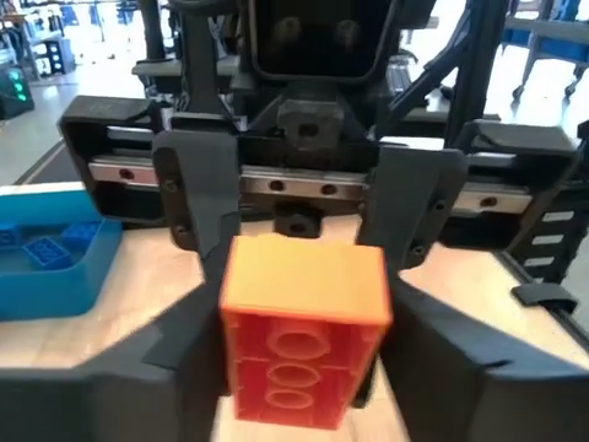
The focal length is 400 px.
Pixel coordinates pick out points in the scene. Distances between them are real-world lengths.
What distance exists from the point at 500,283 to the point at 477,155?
1.239ft

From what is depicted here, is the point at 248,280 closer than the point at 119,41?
Yes

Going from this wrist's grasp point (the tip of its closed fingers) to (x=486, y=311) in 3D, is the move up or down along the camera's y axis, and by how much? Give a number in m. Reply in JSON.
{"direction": "down", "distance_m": 0.075}

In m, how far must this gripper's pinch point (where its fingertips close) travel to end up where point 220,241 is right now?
0.034

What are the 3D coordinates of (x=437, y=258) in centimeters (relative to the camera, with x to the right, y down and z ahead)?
(17.6, 4.7, 51.0)

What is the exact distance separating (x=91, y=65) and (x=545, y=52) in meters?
4.845

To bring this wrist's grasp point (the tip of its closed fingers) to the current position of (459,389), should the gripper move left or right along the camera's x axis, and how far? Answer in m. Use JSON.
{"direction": "right", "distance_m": 0.026}

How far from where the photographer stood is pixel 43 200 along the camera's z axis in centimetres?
51.4

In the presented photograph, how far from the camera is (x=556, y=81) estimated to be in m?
3.787

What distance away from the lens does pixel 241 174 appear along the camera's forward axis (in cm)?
14.9

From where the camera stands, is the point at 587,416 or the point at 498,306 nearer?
the point at 587,416

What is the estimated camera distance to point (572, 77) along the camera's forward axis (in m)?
3.575

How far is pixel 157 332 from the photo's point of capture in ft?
0.227

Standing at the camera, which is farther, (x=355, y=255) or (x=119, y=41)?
(x=119, y=41)

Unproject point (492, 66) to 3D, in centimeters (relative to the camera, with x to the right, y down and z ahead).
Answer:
(25.0, -19.5, 52.5)

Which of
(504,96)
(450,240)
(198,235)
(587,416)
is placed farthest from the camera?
(504,96)

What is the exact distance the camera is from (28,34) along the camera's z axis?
4262 millimetres

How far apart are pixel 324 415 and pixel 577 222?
2.304 feet

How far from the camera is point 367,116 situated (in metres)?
0.154

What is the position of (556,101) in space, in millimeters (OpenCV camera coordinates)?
(2176, -998, 3496)

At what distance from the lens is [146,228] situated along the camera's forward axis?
56.3cm

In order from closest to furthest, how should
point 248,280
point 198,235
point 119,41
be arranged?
1. point 248,280
2. point 198,235
3. point 119,41

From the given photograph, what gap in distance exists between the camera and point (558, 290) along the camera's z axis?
0.451 metres

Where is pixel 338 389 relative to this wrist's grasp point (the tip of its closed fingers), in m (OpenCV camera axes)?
(0.010, 0.020, -0.014)

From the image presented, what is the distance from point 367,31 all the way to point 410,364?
10.1cm

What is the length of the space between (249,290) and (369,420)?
0.955 feet
